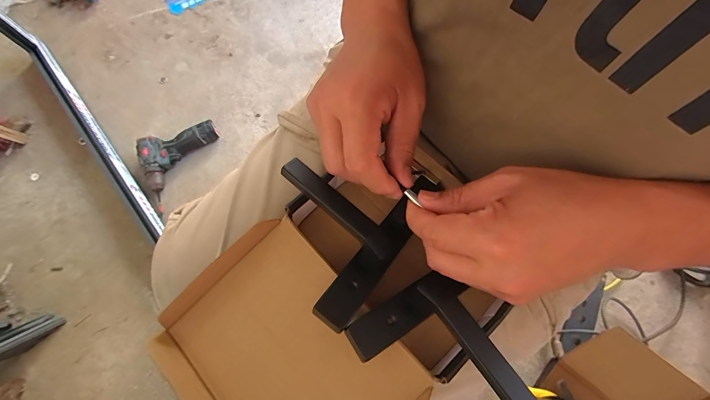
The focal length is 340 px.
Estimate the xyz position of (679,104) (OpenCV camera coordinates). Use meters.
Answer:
(0.179, -0.052, 0.190)

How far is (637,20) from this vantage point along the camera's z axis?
186 mm

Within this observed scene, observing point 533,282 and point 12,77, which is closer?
point 533,282

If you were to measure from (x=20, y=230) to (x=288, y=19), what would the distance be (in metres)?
0.938

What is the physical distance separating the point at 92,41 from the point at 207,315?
47.19 inches

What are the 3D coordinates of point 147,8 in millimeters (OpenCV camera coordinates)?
(-663, -612, 1101)

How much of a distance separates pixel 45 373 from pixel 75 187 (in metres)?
0.458

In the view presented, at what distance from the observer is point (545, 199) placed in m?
0.218

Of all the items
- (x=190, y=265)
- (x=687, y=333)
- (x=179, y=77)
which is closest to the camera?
(x=190, y=265)

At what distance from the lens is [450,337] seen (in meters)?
0.311

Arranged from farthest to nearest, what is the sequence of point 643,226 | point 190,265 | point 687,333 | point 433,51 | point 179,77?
point 179,77 → point 687,333 → point 190,265 → point 433,51 → point 643,226

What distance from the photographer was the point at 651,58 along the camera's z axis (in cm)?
18.9

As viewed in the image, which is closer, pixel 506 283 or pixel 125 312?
pixel 506 283

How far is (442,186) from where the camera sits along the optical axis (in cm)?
36.0

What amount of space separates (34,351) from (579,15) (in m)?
1.157

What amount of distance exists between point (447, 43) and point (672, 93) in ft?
0.488

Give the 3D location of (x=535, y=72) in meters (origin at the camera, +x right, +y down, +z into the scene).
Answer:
(0.128, -0.090, 0.243)

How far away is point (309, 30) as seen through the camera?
1.040 metres

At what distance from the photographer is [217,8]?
1074 millimetres

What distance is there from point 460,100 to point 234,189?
9.09 inches

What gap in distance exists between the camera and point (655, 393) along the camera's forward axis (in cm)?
68.9

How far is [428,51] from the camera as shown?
292mm

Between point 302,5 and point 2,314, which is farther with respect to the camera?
point 302,5
